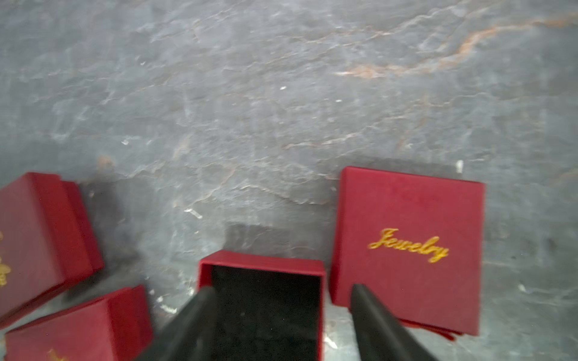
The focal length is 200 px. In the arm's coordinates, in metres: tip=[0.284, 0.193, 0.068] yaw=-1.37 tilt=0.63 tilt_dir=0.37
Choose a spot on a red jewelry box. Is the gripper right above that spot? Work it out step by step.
Red jewelry box: pixel (49, 247)
Spot straight below the gripper: (293, 265)
Error right in the image ≈ -0.171 m
Error up in the image ≈ 0.012 m
Image right, in the arm's axes = (cos(yaw), sin(yaw)) = (cos(-1.37), sin(-1.37)) = (0.199, -0.980)
Image up, in the arm's axes = (-sin(yaw), cos(yaw)) = (0.980, 0.199)
Move = error right × image right + error up × image up = -0.171 × (0.199, -0.980) + 0.012 × (0.980, 0.199) = (-0.022, 0.170) m
Goal = tip + move = (0.284, 0.193) + (-0.022, 0.170) = (0.262, 0.363) m
Length of the move = √((-0.022)² + 0.170²) = 0.171 m
Lined up (within 0.02 m)? 0.171 ≥ 0.02, so no
